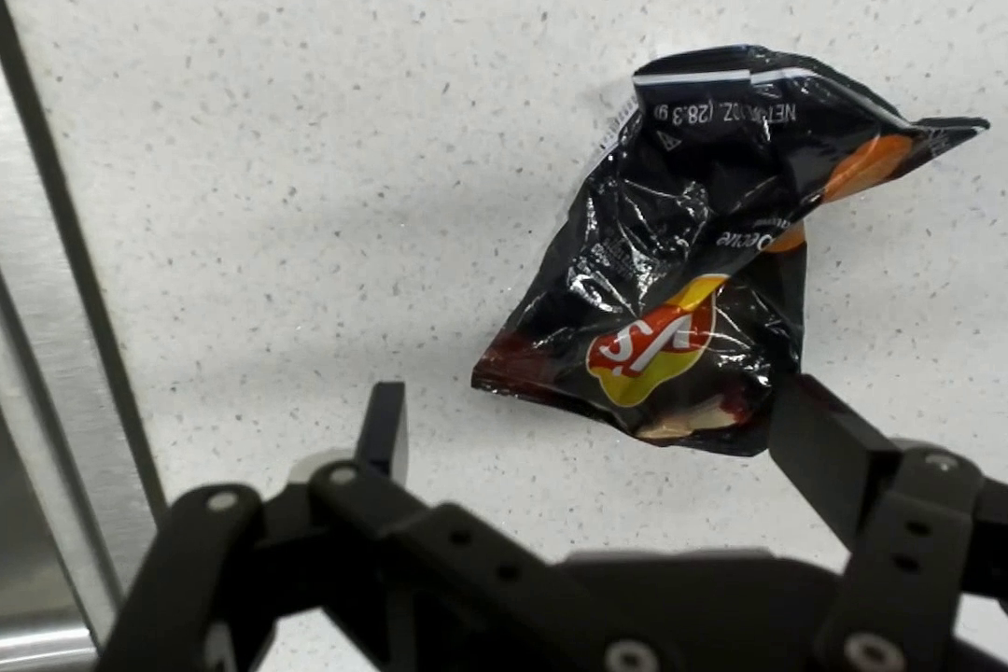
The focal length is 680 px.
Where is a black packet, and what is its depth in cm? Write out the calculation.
Location: (648, 342)
Edge pixels: (630, 433), (829, 67)
Span in pixels = √((829 − 630)² + (433 − 67)²) = 417 px
Real span ≈ 13.8 cm
Depth = focal length × real span ÷ span in pixels = 680 × 13.8 ÷ 417 = 22.5 cm
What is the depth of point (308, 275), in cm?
25.5
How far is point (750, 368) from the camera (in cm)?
24.0
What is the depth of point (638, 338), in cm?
22.6
